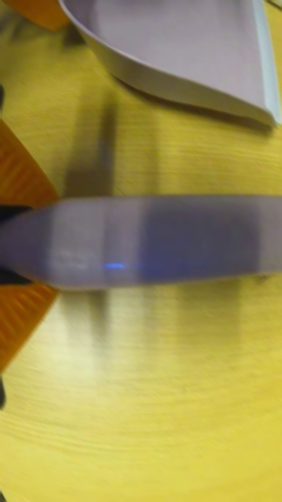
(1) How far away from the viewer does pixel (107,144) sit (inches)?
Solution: 5.9 inches or so.
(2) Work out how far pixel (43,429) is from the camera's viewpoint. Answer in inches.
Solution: Depth: 5.7 inches.
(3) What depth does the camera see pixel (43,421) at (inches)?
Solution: Around 5.7 inches.
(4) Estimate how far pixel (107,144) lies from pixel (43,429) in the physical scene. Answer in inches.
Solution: ~7.7 inches
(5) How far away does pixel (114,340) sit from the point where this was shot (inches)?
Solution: 5.7 inches.
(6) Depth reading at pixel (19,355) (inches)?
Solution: Close to 5.8 inches.
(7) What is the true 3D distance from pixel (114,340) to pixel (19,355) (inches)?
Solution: roughly 3.0 inches
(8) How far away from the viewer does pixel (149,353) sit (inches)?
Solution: I'd estimate 5.6 inches.
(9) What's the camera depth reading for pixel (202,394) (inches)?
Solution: Around 5.5 inches.
